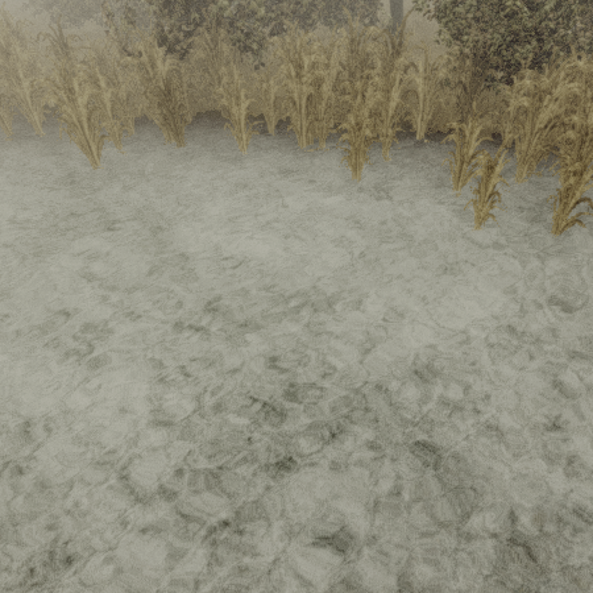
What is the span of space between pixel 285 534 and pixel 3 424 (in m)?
3.02

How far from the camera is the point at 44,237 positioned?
22.3 feet

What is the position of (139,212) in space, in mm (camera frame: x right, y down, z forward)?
(-2616, -1389, 7198)

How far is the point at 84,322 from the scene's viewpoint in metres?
5.28

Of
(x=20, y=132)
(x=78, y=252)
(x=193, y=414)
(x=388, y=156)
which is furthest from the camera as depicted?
(x=20, y=132)

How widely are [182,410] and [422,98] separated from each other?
7219 mm

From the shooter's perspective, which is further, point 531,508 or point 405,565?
point 531,508

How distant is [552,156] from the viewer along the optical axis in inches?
303

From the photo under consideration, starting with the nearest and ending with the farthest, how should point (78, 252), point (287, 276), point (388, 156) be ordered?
point (287, 276) < point (78, 252) < point (388, 156)

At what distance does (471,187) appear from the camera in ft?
23.2

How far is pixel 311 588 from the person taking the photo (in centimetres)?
296

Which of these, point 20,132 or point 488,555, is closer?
point 488,555

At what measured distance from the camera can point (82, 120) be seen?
8066mm

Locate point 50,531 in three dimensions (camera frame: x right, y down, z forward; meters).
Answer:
(-1.97, 1.89, 3.42)

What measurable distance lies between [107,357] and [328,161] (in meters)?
5.45

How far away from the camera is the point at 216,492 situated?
355 cm

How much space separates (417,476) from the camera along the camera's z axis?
3501 mm

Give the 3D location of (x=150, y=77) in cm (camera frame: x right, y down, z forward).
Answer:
(-282, -427, 847)

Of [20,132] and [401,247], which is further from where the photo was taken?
[20,132]

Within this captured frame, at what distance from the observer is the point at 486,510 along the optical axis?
128 inches

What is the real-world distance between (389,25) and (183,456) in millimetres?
12750

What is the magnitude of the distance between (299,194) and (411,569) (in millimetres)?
5761

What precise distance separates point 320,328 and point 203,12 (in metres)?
7.90
